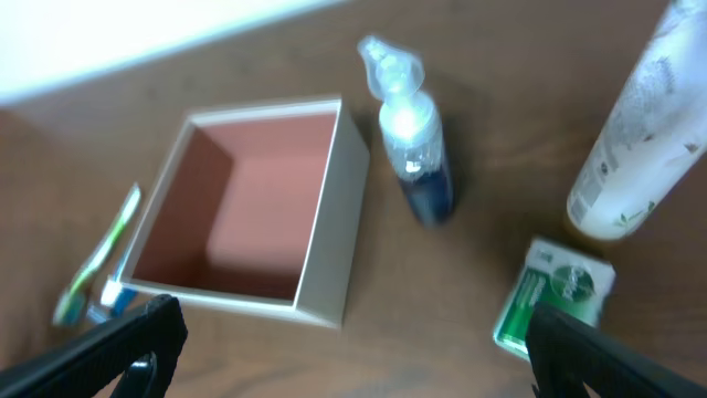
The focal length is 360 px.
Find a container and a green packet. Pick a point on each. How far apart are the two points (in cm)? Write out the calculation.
Container: pixel (244, 241), depth: about 40.2 cm
Green packet: pixel (566, 280), depth: about 26.0 cm
Gap in the image plane: about 27.6 cm
Depth gap = 40.2 - 26.0 = 14.2 cm
Distance = sqrt(gap in the image plane^2 + depth gap^2) = sqrt(27.6^2 + 14.2^2) = 31.0 cm
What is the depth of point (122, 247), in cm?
46.6
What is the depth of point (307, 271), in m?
0.264
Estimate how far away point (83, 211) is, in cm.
52.2
